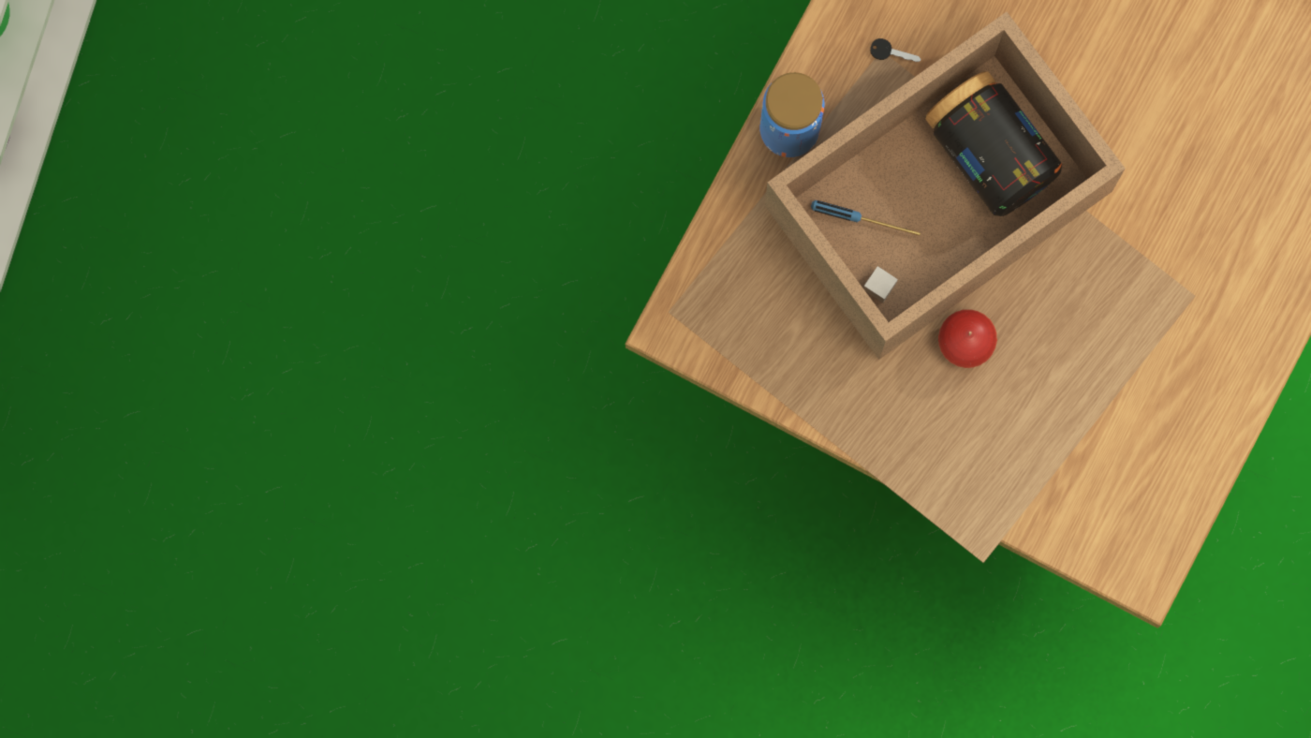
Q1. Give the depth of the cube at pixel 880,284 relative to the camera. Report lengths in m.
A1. about 4.24 m

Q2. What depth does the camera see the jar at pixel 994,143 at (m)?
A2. about 4.20 m

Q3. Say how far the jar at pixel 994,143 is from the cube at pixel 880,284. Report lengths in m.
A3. about 0.19 m

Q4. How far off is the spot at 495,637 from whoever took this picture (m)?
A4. about 5.00 m

